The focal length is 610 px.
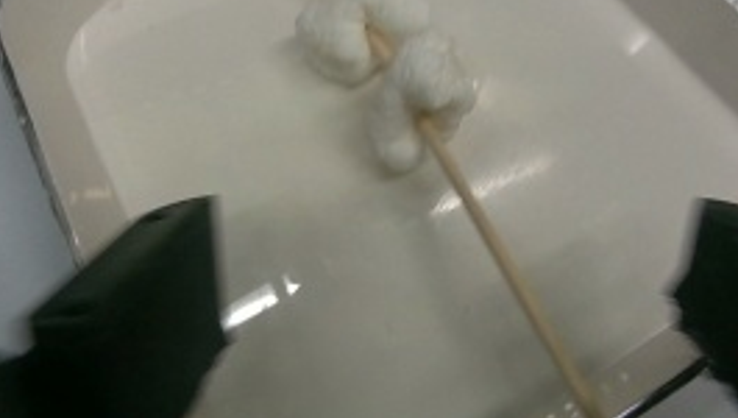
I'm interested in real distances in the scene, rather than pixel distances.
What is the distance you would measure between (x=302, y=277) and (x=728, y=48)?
112mm

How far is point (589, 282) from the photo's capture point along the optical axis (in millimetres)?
121

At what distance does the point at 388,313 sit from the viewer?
0.12 metres

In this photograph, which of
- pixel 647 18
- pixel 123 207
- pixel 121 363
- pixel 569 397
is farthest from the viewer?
pixel 647 18

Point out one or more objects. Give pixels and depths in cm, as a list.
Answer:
- thin wooden skewer (516,277): 12.1 cm
- white square plate (43,157): 11.4 cm

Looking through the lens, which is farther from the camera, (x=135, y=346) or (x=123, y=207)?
(x=123, y=207)

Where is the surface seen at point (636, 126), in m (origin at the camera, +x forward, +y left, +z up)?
(0.140, -0.063, 0.019)

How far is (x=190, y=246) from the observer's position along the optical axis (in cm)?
8.1

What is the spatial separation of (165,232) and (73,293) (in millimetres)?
15

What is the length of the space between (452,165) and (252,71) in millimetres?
55

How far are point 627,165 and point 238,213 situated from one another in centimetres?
8.7

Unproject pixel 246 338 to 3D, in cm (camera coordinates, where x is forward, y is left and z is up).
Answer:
(11.5, 2.3, -2.4)

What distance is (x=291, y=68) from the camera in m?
0.15

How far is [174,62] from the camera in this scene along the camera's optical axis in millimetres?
146

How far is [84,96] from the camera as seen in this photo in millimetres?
141

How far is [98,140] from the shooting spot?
13.6 centimetres

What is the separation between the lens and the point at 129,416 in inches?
2.53

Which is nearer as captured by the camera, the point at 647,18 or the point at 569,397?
the point at 569,397
